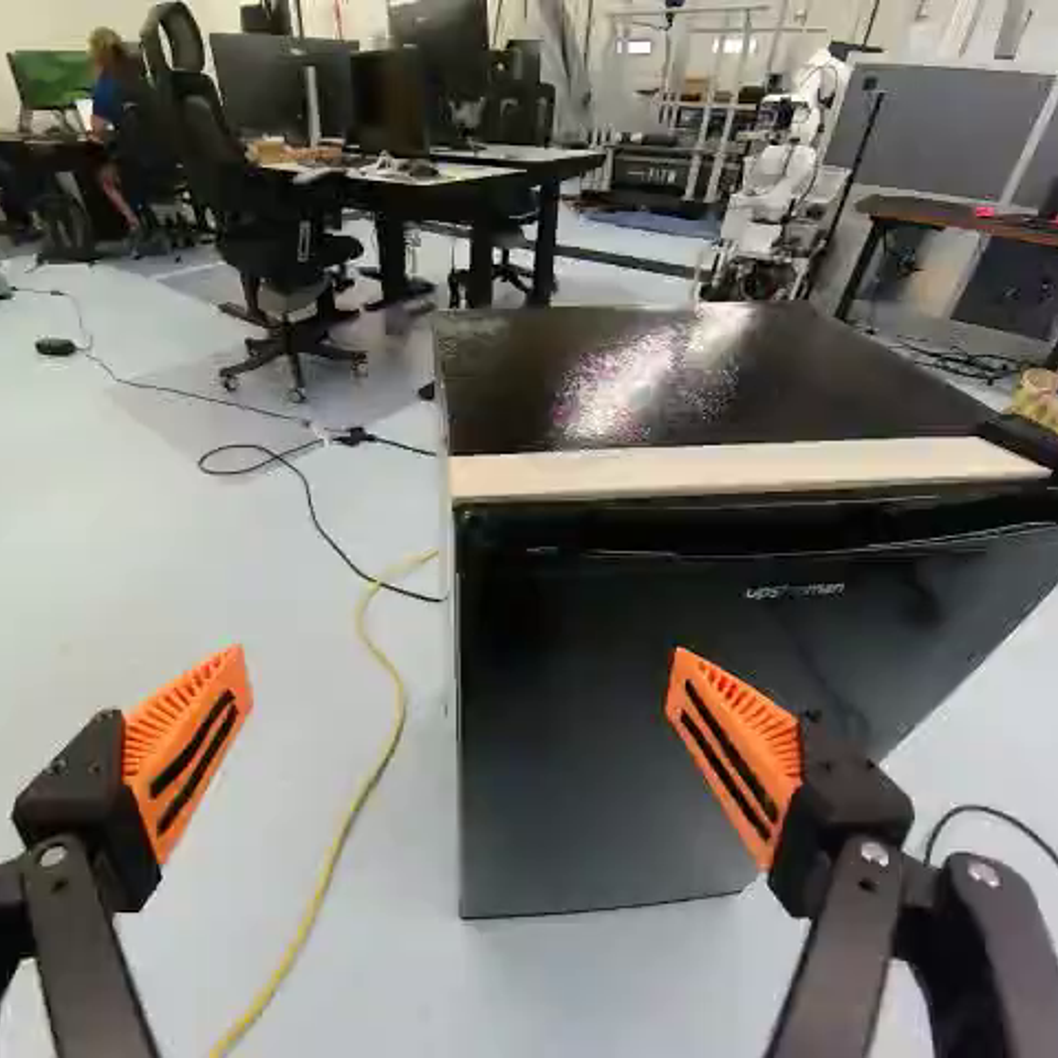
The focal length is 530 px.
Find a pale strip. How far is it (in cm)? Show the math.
Location: (750, 470)
Edges: (448, 480), (1025, 459)
Size in pixels = √((1025 - 448)² + (480 - 459)²) = 577 px
Real size ≈ 41.6 cm
Depth = focal length × real size / size in pixels = 530 × 41.6 / 577 = 38.2 cm
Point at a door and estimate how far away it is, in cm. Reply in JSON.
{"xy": [594, 730], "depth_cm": 46.0}
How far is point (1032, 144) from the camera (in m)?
2.185
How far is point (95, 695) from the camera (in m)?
1.116
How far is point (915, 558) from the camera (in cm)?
34.8
